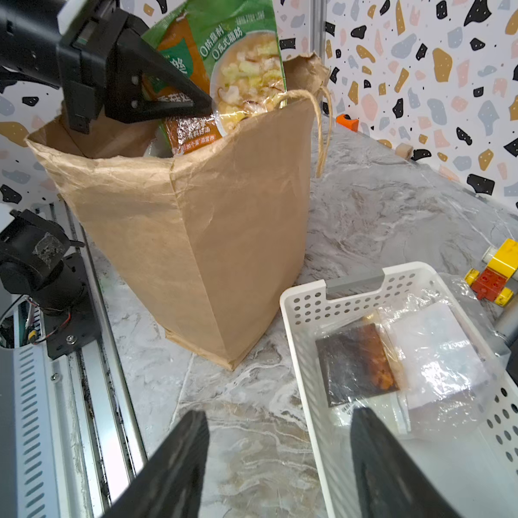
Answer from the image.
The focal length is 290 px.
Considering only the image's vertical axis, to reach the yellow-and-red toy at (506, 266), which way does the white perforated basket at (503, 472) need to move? up
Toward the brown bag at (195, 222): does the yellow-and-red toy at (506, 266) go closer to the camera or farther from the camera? closer
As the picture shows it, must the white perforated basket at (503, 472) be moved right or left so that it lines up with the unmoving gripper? left
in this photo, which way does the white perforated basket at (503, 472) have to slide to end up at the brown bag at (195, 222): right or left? left
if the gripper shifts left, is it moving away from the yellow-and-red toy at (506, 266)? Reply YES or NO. YES
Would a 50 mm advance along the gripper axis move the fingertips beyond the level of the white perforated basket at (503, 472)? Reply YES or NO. NO
